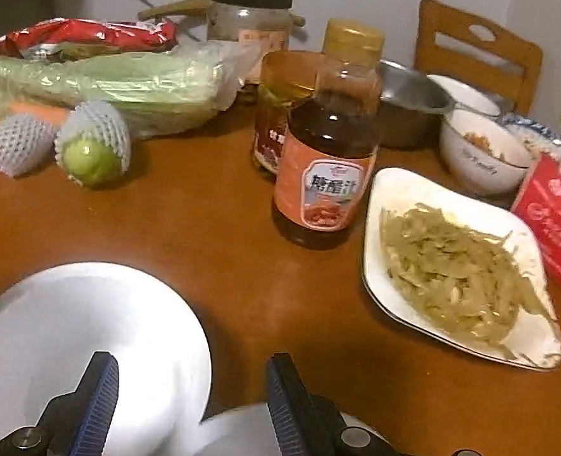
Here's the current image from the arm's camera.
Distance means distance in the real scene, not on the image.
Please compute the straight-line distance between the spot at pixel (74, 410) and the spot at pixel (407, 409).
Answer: 7.3 inches.
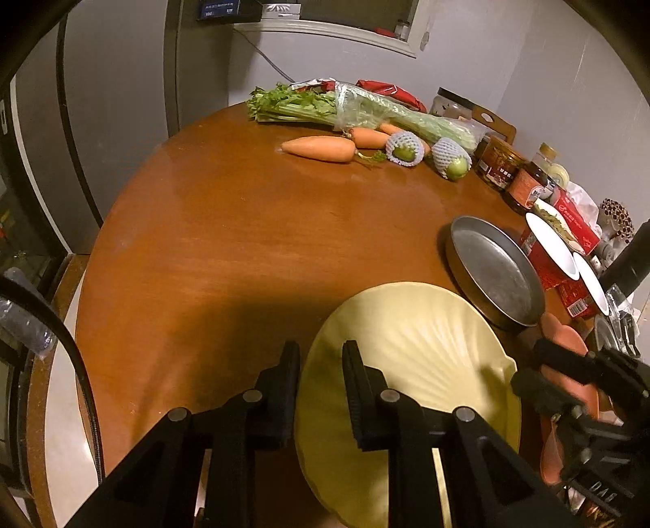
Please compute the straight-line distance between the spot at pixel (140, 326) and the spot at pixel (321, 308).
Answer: 4.8 inches.
